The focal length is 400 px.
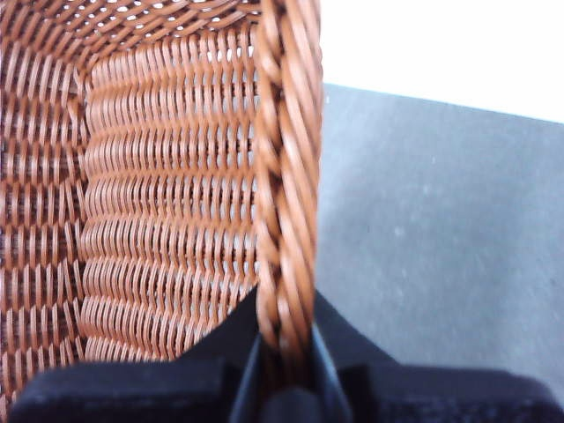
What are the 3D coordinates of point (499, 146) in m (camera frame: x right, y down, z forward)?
(0.315, -0.095, 0.599)

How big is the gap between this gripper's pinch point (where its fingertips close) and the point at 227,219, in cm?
6.3

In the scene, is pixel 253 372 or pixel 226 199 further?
pixel 226 199

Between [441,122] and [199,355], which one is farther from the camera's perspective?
[441,122]

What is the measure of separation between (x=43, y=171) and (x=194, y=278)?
109 millimetres

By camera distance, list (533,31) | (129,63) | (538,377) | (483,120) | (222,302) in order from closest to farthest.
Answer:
1. (222,302)
2. (129,63)
3. (538,377)
4. (533,31)
5. (483,120)

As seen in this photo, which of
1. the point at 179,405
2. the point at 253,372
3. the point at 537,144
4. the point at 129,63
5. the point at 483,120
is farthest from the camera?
the point at 483,120

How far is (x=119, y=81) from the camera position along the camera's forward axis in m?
0.222

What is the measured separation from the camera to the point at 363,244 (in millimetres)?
531

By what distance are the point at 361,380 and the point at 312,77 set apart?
0.063 m

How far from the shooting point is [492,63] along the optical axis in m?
0.593

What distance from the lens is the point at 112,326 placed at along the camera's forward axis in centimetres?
21.6

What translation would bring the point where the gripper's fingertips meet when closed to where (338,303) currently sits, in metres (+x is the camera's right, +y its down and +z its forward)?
(0.061, 0.089, 0.354)

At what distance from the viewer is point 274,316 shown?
0.092m

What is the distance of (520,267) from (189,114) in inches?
18.00

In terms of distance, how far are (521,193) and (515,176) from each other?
0.030 m

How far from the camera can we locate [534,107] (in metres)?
0.611

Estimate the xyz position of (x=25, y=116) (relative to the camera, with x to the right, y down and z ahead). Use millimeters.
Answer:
(-142, -51, 216)

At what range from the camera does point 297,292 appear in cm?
9.0

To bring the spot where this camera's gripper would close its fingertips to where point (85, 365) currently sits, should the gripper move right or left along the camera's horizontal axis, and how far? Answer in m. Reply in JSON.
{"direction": "left", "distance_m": 0.029}

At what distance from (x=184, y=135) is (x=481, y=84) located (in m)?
0.574

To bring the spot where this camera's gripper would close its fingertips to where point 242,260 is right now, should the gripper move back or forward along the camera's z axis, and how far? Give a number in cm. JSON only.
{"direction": "forward", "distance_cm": 4.6}

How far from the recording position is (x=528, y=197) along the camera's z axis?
0.543 meters

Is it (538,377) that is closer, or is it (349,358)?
(349,358)

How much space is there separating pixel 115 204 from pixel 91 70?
8.1 centimetres

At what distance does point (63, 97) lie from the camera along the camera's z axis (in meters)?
0.229

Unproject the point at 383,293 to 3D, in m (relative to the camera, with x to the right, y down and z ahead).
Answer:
(0.116, 0.102, 0.488)
